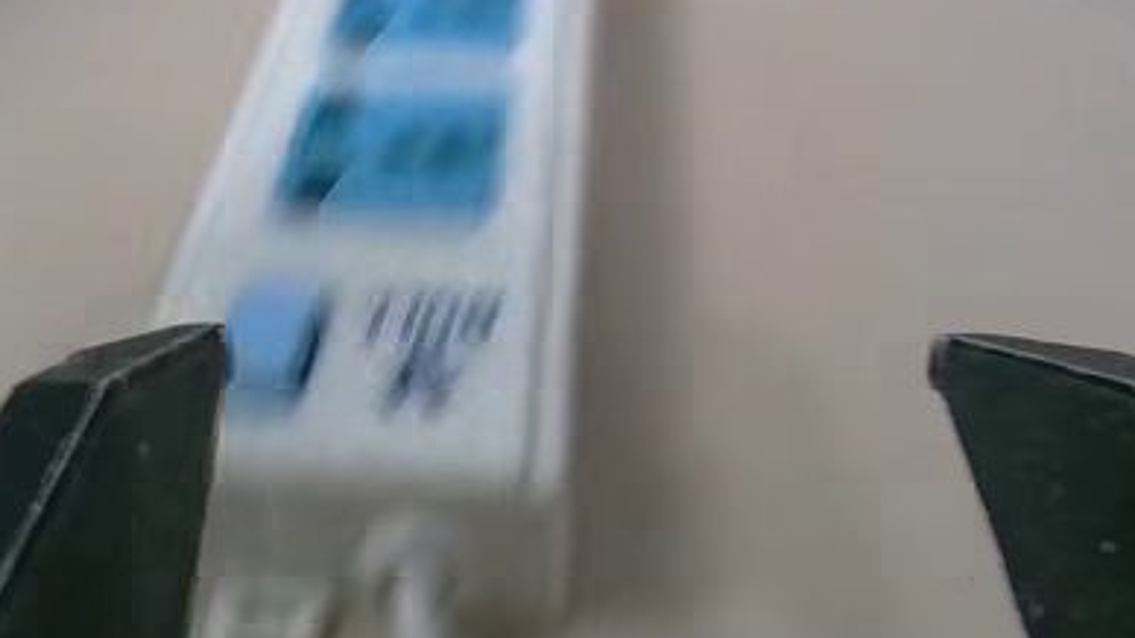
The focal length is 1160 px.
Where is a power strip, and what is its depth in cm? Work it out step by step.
Location: (378, 247)
Edge pixels: (193, 215), (579, 235)
Size in pixels = sqrt((579 - 193)^2 + (235 - 215)^2) = 387 px
Physical size: about 5.8 cm
Distance from the camera = focal length * physical size / size in pixels = 1160 * 5.8 / 387 = 17.4 cm
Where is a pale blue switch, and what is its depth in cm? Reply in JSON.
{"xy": [276, 320], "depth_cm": 15.7}
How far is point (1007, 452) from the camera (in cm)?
9.2
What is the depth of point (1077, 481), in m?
0.082
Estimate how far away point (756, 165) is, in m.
0.231
